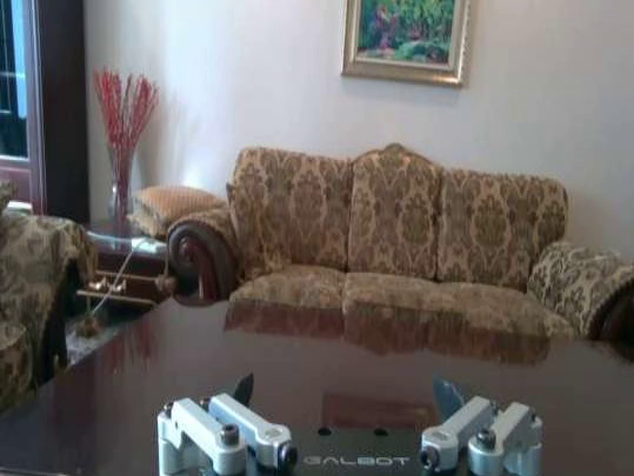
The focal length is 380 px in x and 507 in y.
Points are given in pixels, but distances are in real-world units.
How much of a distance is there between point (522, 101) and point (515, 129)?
0.463 feet

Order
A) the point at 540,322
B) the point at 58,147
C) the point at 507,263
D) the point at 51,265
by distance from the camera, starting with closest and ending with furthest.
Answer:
the point at 51,265
the point at 540,322
the point at 507,263
the point at 58,147

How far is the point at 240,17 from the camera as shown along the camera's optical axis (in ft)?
8.660

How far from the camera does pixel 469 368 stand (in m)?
1.088

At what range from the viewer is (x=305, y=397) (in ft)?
2.821

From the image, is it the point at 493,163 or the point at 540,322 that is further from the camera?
the point at 493,163

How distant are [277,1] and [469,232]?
168.9cm

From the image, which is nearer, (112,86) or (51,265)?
(51,265)

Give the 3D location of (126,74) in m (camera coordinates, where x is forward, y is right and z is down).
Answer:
(2.748, -1.340, -0.861)

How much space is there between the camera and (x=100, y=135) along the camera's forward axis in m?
2.803

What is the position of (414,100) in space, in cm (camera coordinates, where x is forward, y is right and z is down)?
(258.9, 65.8, -69.4)

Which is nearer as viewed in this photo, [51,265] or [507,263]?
[51,265]

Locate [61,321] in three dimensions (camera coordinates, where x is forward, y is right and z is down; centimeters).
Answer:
(139.8, -92.8, 22.9)

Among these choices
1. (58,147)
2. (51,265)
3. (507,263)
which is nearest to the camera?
(51,265)

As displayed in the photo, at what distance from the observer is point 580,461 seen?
2.344 ft

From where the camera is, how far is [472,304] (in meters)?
1.870

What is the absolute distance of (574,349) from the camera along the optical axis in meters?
1.280

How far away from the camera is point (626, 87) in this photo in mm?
2450

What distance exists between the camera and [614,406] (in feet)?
3.040

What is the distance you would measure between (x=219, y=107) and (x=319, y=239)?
1037mm

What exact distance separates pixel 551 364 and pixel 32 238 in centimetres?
175.5

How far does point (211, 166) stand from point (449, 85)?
1.685m

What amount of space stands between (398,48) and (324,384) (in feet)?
6.875
